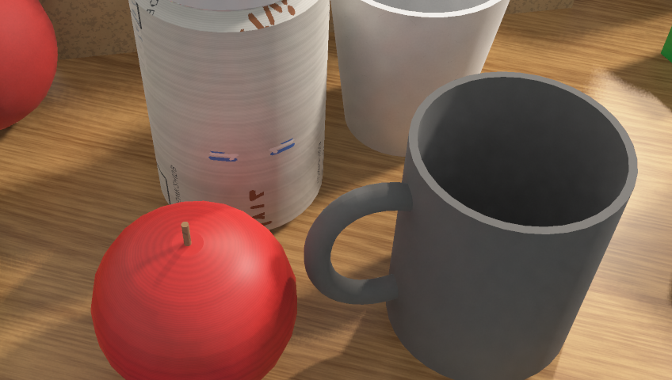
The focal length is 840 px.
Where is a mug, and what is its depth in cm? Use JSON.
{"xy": [473, 262], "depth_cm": 28.0}
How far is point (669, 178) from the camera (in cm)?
41.3
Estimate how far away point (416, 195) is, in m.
0.285
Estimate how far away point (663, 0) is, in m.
0.513
